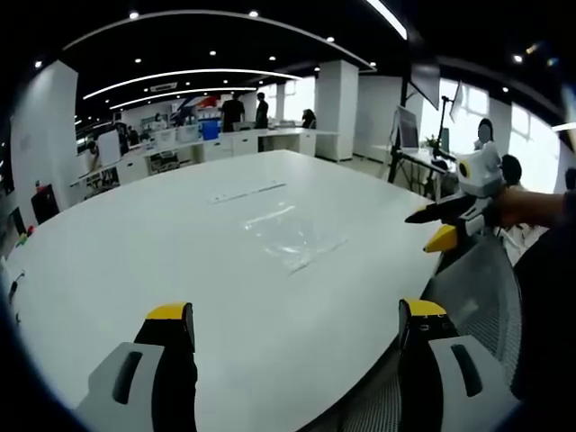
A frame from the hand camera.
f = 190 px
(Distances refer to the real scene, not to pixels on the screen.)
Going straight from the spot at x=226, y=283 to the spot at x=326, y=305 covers 17.2 centimetres.
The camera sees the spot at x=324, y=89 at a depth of 388.1 centimetres.
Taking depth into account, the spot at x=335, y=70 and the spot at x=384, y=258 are 475.0 centimetres apart.
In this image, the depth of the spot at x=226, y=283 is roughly 30.3 centimetres.
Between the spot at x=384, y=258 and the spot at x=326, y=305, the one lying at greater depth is the spot at x=384, y=258.
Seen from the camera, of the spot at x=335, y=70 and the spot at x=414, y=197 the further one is the spot at x=335, y=70.
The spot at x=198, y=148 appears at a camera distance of 229.9 centimetres.
